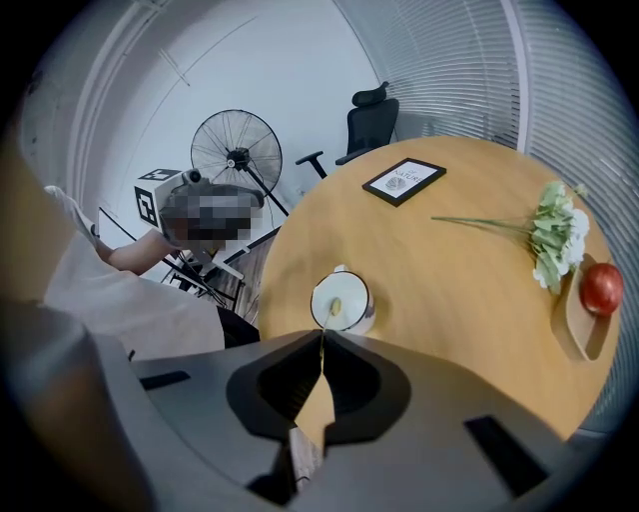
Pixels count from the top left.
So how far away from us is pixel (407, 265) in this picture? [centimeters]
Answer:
24.9
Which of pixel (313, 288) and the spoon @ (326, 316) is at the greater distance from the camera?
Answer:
pixel (313, 288)
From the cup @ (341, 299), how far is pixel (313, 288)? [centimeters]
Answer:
15.2
